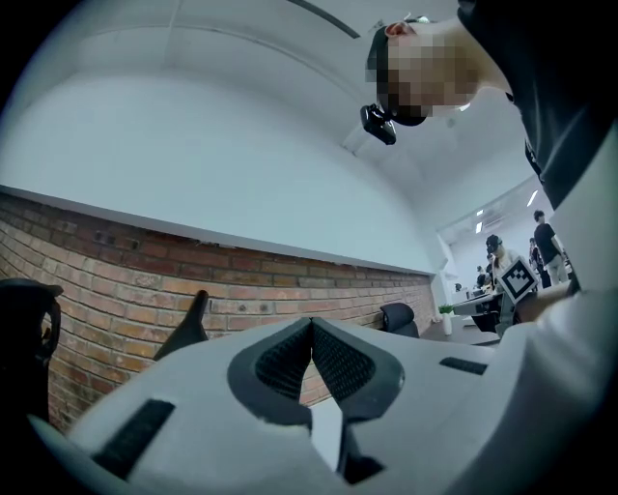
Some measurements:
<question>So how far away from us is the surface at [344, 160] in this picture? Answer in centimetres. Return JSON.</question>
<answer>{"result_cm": 130.9}</answer>
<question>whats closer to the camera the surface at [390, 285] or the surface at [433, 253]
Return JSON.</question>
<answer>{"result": "surface at [390, 285]"}</answer>
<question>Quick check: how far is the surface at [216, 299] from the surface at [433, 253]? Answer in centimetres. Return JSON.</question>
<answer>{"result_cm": 289.2}</answer>
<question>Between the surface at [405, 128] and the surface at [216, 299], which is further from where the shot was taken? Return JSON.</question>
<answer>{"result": "surface at [405, 128]"}</answer>
